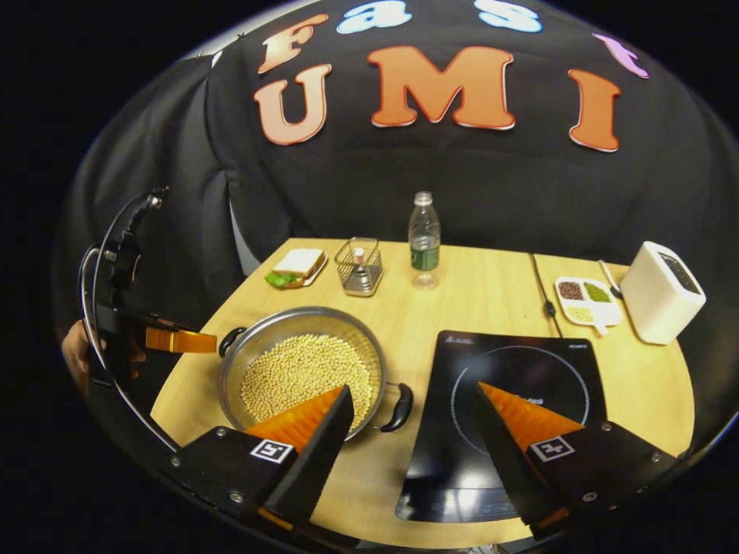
Query: Estimate the camera's range to the pot at column 286, row 323. Answer in a sentence.
Result: In camera coordinates, the pot at column 286, row 323 has a depth of 16.4 inches.
Query: between the cooktop at column 525, row 369 and the plate at column 318, row 271 which is further from camera
Answer in a sentence.
Result: Of the cooktop at column 525, row 369 and the plate at column 318, row 271, the one farther from the camera is the plate.
Query: Tell me if the divided dish at column 586, row 300 is beyond 30 inches from the camera. Answer yes or no.
Result: no
